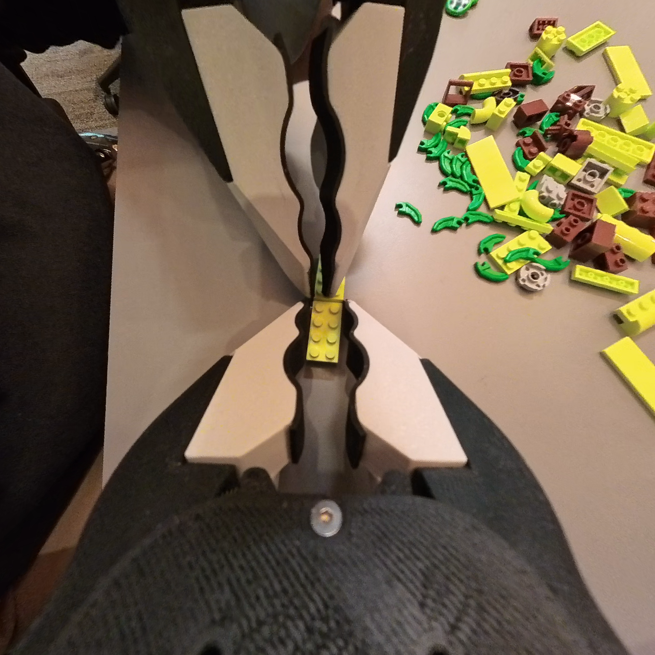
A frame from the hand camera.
- pixel column 249, row 117 z-depth: 9 centimeters
- range to pixel column 96, row 403: 15 centimeters
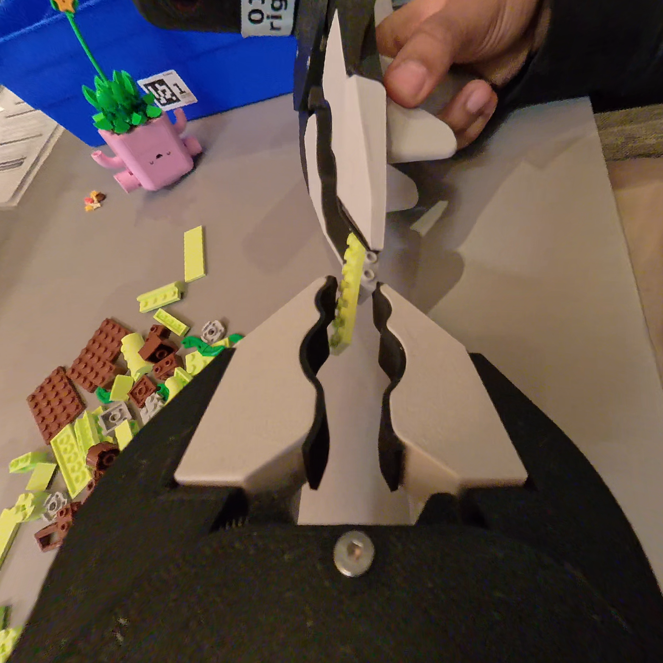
- pixel column 405, row 522 z-depth: 16 centimeters
- range to pixel column 6, row 31: 33 centimeters
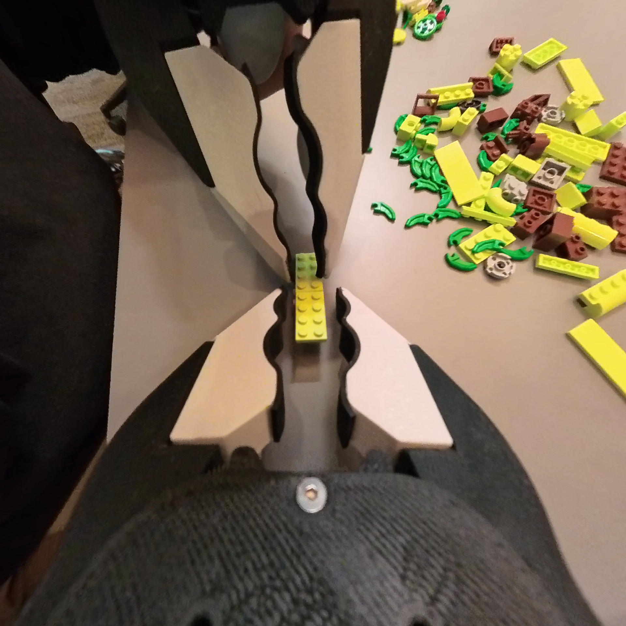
- pixel column 375, row 304 z-depth: 16 centimeters
- range to pixel column 238, row 20: 10 centimeters
